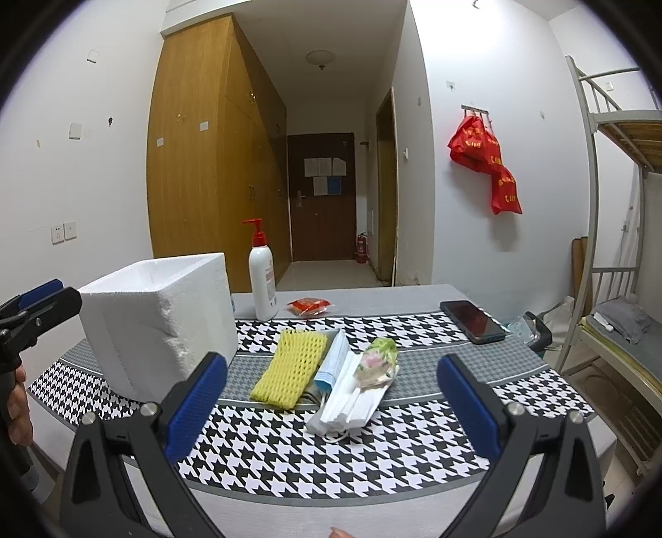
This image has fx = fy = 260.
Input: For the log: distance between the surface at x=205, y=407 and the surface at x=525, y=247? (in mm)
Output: 1876
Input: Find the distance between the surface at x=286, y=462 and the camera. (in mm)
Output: 196
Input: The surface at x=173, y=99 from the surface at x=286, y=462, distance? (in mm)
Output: 1986
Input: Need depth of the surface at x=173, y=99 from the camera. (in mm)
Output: 1130
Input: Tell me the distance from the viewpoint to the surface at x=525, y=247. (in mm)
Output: 1342
